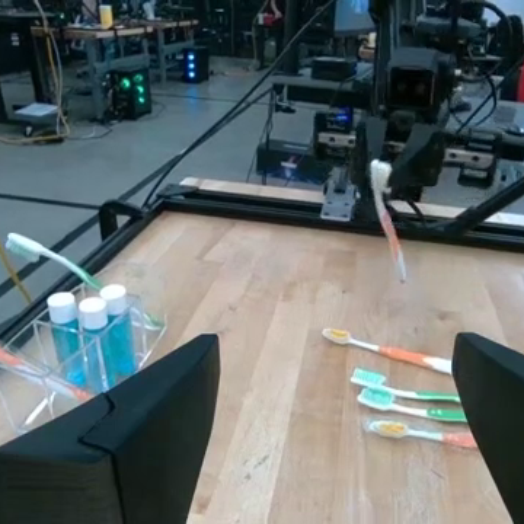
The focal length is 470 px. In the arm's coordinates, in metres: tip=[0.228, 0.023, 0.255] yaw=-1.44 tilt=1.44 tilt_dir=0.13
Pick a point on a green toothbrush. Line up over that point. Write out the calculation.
Green toothbrush: pixel (376, 399)
Going straight down, the gripper lands: below the image
Offset right in the image ~ 0.084 m
Offset up in the image ~ 0.259 m
Image right, in the arm's axes = (cos(yaw), sin(yaw)) = (cos(-1.44), sin(-1.44)) = (0.130, -0.991)
Image up, in the arm's axes = (-sin(yaw), cos(yaw)) = (0.991, 0.130)
Move = offset right * image right + offset up * image up = 0.084 * (0.130, -0.991) + 0.259 * (0.991, 0.130) = (0.268, -0.050) m
Goal = tip + move = (0.228, 0.023) + (0.268, -0.050) = (0.496, -0.027) m
Length of the move = sqrt(0.268**2 + (-0.050)**2) = 0.273 m
Lined up already (within 0.02 m)? 0.273 >= 0.02, so no
